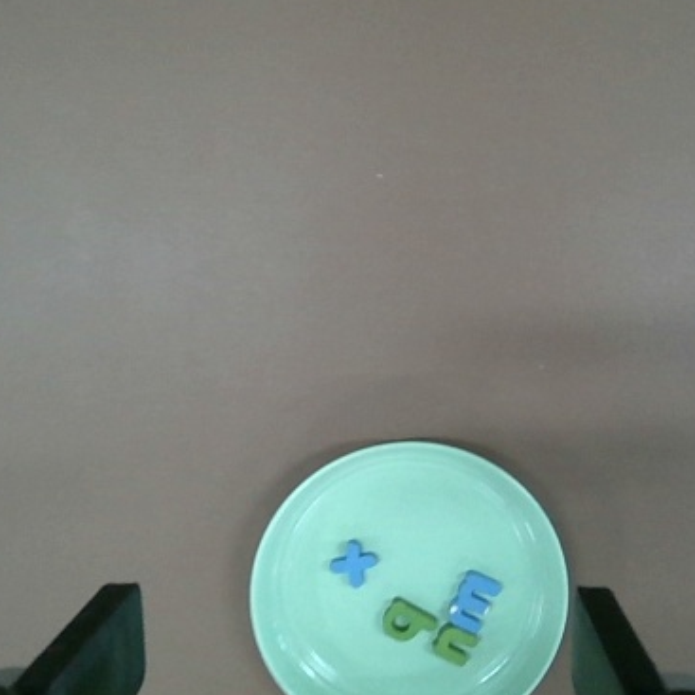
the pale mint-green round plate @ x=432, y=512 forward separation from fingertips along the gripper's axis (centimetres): 31.0
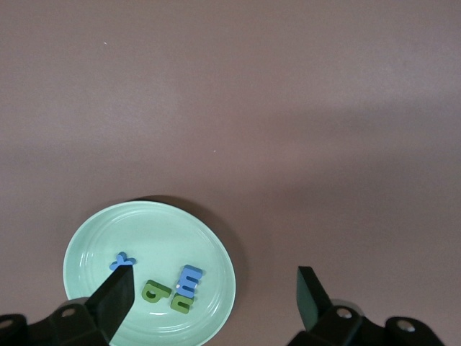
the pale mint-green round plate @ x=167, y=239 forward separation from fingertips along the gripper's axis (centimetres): 16.4
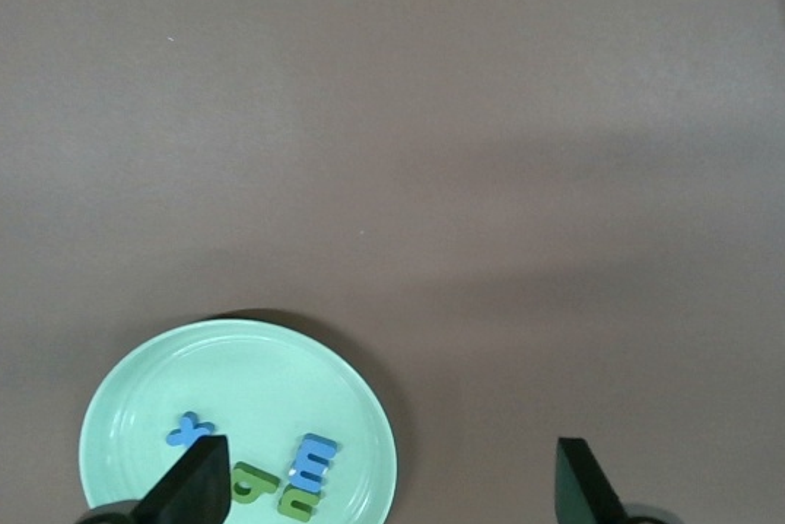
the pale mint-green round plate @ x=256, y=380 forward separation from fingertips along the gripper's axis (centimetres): 20.3
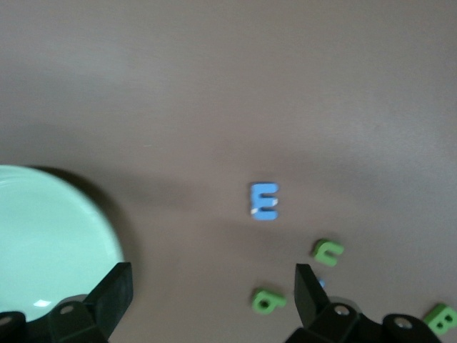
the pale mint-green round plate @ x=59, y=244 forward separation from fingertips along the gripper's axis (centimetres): 11.3
